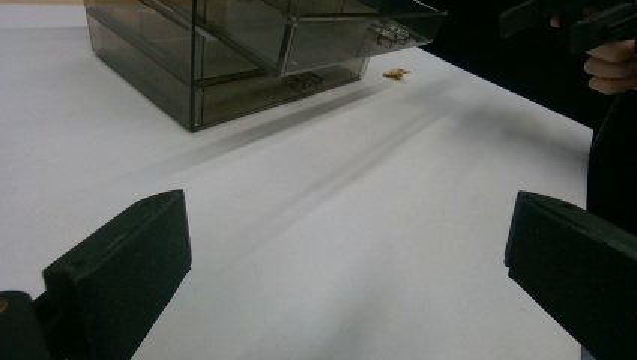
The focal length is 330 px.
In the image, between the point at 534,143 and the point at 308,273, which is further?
the point at 534,143

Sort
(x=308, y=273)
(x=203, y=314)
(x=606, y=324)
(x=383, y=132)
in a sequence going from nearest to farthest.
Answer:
(x=606, y=324) < (x=203, y=314) < (x=308, y=273) < (x=383, y=132)

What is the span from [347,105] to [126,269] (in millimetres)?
280

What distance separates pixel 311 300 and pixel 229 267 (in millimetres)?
43

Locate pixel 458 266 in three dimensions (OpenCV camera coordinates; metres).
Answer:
(0.086, 0.053, 0.200)

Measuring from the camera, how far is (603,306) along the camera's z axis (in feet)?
0.198

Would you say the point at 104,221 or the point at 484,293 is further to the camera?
the point at 484,293

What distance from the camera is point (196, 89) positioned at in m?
0.208

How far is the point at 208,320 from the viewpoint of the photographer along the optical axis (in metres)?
0.137

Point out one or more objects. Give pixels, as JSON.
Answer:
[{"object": "box", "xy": [227, 51]}]

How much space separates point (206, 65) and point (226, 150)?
0.056 meters

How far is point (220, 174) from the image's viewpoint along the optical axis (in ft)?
0.668

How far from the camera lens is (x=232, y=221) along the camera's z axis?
0.590ft

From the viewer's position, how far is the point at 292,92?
0.290 m

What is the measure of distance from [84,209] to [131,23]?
0.452 ft

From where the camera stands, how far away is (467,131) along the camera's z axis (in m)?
0.354

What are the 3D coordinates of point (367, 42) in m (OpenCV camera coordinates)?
(0.032, -0.092, 0.217)

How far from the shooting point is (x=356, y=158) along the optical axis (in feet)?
0.847
